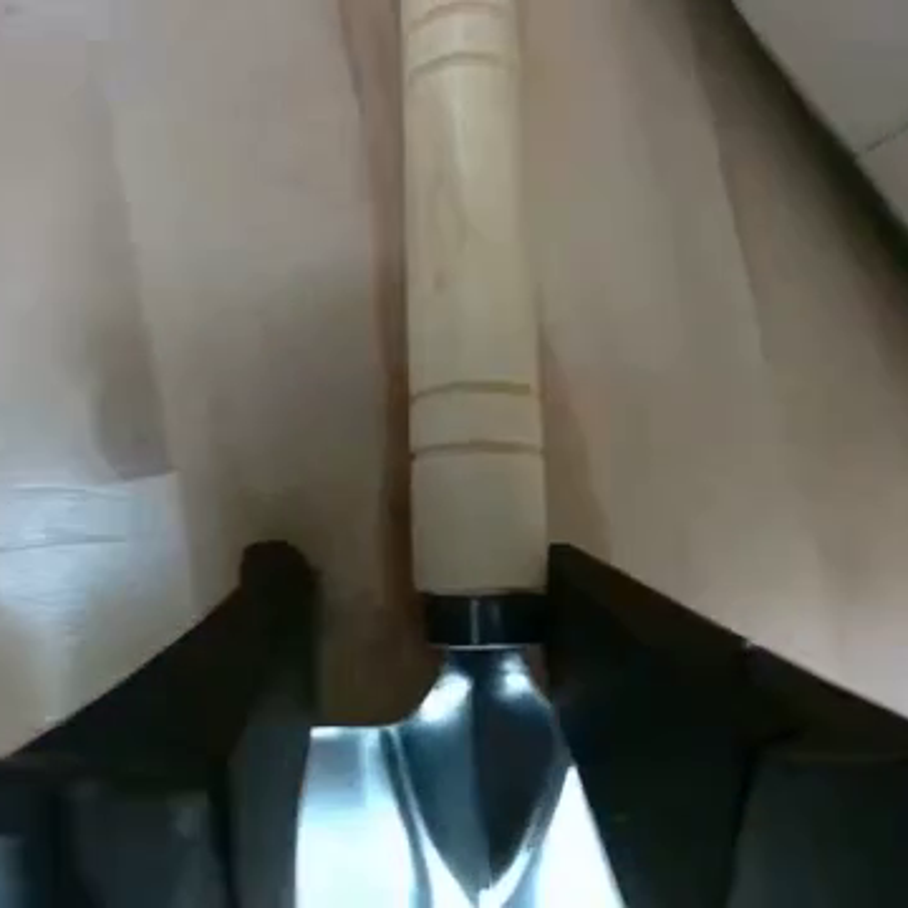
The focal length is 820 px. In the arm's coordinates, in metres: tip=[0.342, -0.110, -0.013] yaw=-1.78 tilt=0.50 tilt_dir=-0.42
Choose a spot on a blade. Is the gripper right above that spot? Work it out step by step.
Blade: at (432, 803)
Where the gripper would land: (443, 587)
Error right in the image ≈ -0.003 m
Error up in the image ≈ -0.026 m
Image right, in the arm's axes = (cos(yaw), sin(yaw)) = (cos(-1.78), sin(-1.78)) = (-0.208, -0.978)
Image up, in the arm's axes = (-sin(yaw), cos(yaw)) = (0.978, -0.208)
Move = error right * image right + error up * image up = -0.003 * (-0.208, -0.978) + (-0.026) * (0.978, -0.208) = (-0.025, 0.008) m
Target = tip + move = (0.342, -0.110) + (-0.025, 0.008) = (0.317, -0.102) m
Length of the move = sqrt((-0.025)^2 + 0.008^2) = 0.026 m
Lined up (within 0.02 m)? 0.026 >= 0.02, so no
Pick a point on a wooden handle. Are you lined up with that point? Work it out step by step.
Wooden handle: at (475, 546)
Where the gripper would land: (443, 587)
Error right in the image ≈ 0.000 m
Error up in the image ≈ 0.005 m
Image right, in the arm's axes = (cos(yaw), sin(yaw)) = (cos(-1.78), sin(-1.78)) = (-0.208, -0.978)
Image up, in the arm's axes = (-sin(yaw), cos(yaw)) = (0.978, -0.208)
Move = error right * image right + error up * image up = 0.000 * (-0.208, -0.978) + 0.005 * (0.978, -0.208) = (0.005, -0.001) m
Target = tip + move = (0.342, -0.110) + (0.005, -0.001) = (0.347, -0.111) m
Length of the move = sqrt(0.005^2 + (-0.001)^2) = 0.005 m
Lined up (within 0.02 m)? 0.005 < 0.02, so yes
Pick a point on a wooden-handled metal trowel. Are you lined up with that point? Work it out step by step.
Wooden-handled metal trowel: at (472, 379)
Where the gripper would land: (443, 587)
Error right in the image ≈ -0.001 m
Error up in the image ≈ 0.024 m
Image right, in the arm's axes = (cos(yaw), sin(yaw)) = (cos(-1.78), sin(-1.78)) = (-0.208, -0.978)
Image up, in the arm's axes = (-sin(yaw), cos(yaw)) = (0.978, -0.208)
Move = error right * image right + error up * image up = -0.001 * (-0.208, -0.978) + 0.024 * (0.978, -0.208) = (0.024, -0.004) m
Target = tip + move = (0.342, -0.110) + (0.024, -0.004) = (0.366, -0.114) m
Length of the move = sqrt(0.024^2 + (-0.004)^2) = 0.024 m
Lined up (within 0.02 m)? 0.024 >= 0.02, so no
